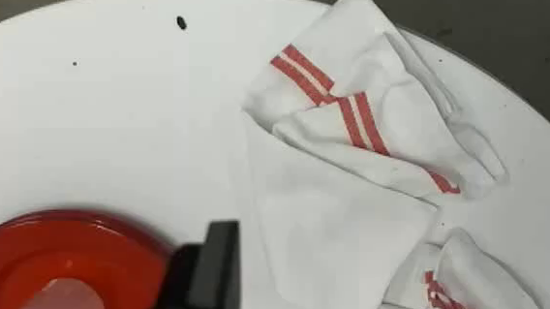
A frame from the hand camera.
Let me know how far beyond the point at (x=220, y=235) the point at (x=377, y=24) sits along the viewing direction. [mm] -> 410
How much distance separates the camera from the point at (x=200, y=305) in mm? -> 120
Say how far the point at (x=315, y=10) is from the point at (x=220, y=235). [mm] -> 456
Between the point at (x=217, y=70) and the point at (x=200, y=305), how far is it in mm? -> 498
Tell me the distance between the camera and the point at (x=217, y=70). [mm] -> 607
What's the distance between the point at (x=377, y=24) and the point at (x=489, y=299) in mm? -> 270
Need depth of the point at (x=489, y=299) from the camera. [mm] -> 633
